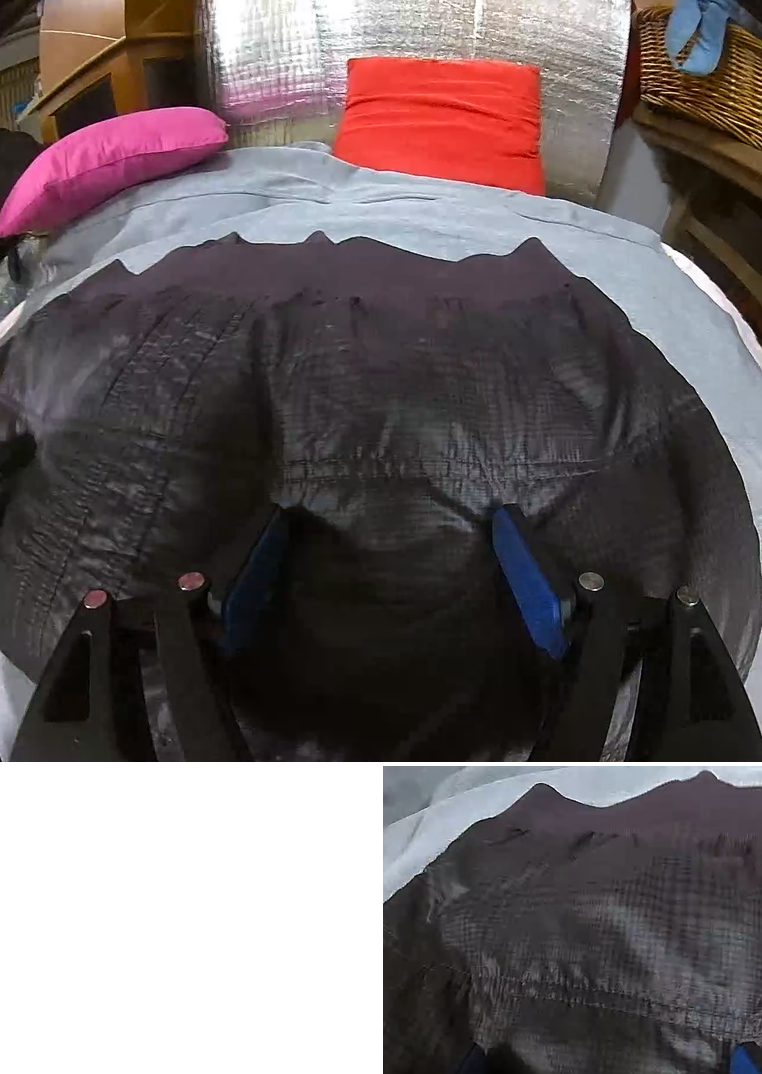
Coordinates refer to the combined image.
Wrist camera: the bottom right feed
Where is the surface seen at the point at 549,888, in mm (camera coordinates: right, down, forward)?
(-11, -14, 165)

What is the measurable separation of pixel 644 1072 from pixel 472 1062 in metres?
0.06

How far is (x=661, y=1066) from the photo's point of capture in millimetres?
109

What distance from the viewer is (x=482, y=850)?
20.9 cm

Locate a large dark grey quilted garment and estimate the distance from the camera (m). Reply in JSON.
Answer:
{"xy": [664, 929], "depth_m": 0.135}

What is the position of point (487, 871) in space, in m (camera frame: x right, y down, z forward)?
(-0.046, -0.026, 0.190)

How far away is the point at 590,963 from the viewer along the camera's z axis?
0.13m

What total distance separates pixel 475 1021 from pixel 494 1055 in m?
0.02

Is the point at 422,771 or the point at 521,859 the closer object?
the point at 521,859

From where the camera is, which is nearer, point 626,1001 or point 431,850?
point 626,1001

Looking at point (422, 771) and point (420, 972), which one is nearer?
point (420, 972)

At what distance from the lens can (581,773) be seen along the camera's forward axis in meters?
0.36

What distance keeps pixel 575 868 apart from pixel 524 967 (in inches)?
2.34

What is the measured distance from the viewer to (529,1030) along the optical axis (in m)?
0.12

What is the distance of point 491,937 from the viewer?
0.493 feet

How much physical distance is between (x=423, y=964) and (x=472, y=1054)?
64 mm

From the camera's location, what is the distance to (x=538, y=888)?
16.7 cm

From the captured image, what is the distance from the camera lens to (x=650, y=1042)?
115 millimetres
